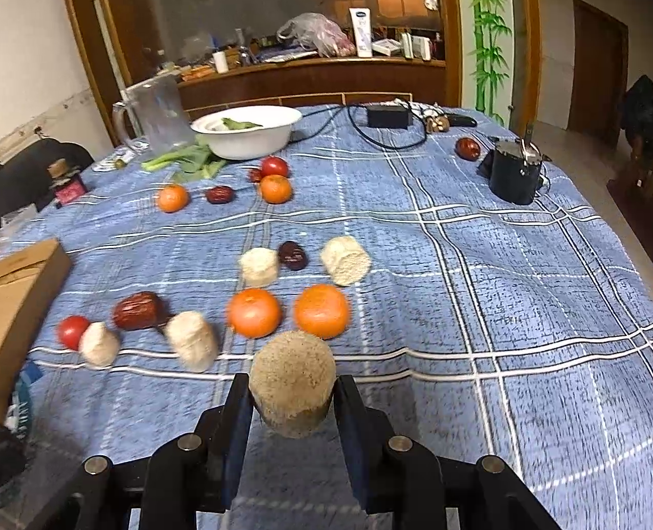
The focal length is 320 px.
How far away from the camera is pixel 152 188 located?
1.274 ft

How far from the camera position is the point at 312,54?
2.662 feet

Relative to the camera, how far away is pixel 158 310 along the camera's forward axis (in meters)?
0.20

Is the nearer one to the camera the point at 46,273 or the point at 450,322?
the point at 450,322

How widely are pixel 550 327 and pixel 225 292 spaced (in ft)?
0.78

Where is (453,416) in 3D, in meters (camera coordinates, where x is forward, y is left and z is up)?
(0.145, -0.070, -0.078)

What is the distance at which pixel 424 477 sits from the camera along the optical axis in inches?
2.42

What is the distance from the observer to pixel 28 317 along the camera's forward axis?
0.637ft

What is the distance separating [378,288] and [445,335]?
5.8cm

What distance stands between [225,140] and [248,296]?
266 millimetres

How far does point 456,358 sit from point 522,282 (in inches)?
3.57

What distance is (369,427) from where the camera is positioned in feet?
0.28

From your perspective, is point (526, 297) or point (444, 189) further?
point (444, 189)

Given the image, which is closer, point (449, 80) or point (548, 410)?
point (548, 410)

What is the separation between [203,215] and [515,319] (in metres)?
0.30

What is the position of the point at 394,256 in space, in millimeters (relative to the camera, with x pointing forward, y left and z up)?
(243, -53, 7)

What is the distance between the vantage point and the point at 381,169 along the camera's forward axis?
1.171 ft

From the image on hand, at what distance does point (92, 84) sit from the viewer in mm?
991

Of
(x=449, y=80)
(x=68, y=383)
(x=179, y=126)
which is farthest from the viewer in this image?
(x=449, y=80)

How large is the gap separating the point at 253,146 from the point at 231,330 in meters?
0.27

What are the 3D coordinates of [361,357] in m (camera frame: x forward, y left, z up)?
(0.178, -0.021, -0.054)

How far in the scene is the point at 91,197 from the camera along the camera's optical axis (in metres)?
0.41

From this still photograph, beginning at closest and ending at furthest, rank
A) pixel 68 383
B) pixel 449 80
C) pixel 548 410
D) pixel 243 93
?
pixel 548 410 < pixel 68 383 < pixel 449 80 < pixel 243 93
